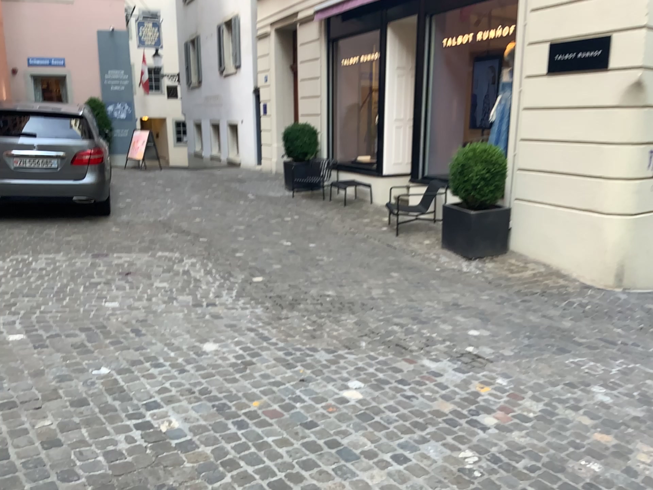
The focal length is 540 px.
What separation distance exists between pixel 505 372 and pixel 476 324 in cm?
108

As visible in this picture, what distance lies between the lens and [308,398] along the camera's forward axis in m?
3.03

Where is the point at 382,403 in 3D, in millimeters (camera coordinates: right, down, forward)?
(346, 887, 3061)

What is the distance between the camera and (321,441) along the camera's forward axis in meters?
2.60

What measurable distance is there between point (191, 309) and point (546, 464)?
2.82 metres

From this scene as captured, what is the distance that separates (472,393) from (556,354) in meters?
1.19

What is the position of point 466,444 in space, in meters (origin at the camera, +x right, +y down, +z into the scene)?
(0.73, 0.99, 2.71)

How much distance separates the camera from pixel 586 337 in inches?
185

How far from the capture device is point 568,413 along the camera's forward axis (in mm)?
3143

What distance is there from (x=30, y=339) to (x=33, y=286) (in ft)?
4.36

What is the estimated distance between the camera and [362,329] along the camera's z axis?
4.28 m

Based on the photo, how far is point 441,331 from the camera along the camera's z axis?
441cm

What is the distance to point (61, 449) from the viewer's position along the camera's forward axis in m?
2.35

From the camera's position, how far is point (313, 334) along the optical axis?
4.05 m

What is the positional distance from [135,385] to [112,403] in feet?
0.75

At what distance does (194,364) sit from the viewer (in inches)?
131

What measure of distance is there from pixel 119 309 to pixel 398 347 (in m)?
2.15

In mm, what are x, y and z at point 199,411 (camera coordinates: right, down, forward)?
(-625, 848, 2791)
